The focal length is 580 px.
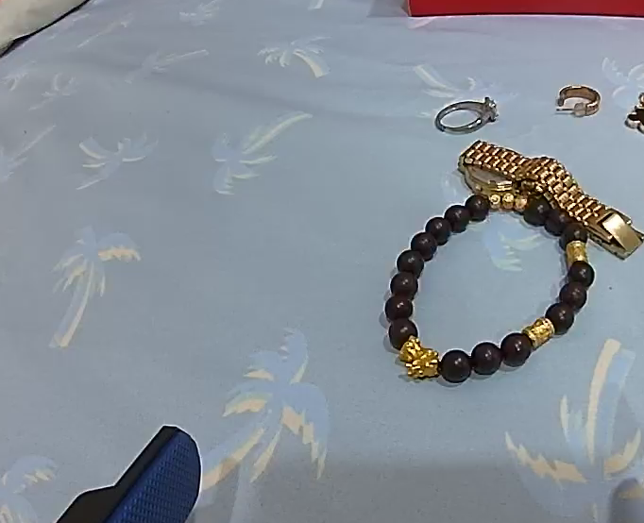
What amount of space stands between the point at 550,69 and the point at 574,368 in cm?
15.8

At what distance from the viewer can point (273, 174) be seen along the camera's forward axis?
0.22m

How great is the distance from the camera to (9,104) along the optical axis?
0.36 m

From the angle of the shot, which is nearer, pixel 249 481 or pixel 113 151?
pixel 249 481

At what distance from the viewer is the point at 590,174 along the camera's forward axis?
18.5 cm

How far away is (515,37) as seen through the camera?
0.870ft

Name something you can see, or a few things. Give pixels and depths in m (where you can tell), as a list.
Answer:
- silver ring (465,112)
- gold watch-style band (554,195)
- dark bead bracelet (488,295)
- blue palm-print sheet (54,172): 0.270 m

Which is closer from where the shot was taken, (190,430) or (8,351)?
(190,430)

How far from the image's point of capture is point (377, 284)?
17.4 centimetres

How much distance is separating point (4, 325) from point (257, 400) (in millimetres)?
118

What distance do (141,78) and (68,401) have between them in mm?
214

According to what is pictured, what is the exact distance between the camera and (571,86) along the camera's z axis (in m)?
0.22

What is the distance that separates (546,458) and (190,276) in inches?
5.02

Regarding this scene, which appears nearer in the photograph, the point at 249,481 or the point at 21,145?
the point at 249,481

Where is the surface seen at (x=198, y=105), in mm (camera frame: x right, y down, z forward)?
(-63, -76, 278)

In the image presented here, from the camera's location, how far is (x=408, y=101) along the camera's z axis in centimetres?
24.0

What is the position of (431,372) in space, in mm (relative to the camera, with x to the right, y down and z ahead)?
(28, 29, 146)

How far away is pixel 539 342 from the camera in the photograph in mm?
143
